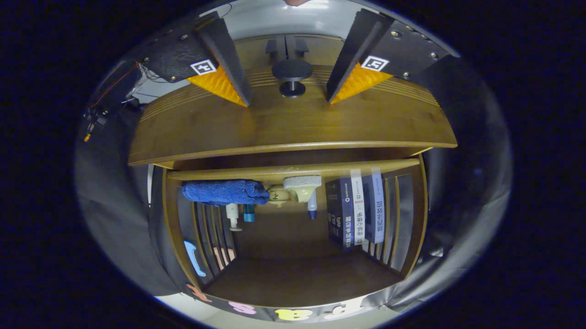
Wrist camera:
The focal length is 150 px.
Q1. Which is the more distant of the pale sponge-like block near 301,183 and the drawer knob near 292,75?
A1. the pale sponge-like block

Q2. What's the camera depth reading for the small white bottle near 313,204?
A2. 442 mm

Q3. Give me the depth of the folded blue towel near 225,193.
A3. 265 mm

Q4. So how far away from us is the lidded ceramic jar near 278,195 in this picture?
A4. 445 mm

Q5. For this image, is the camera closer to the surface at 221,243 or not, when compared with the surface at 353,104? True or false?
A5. false

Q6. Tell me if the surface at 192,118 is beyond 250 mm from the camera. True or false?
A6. false

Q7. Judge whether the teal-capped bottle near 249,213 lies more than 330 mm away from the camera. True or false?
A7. true

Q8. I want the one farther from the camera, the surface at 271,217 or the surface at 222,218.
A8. the surface at 271,217

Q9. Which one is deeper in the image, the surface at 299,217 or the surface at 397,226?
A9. the surface at 299,217

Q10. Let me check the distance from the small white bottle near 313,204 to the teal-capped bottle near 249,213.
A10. 213 mm

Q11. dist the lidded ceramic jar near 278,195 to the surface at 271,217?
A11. 161 mm

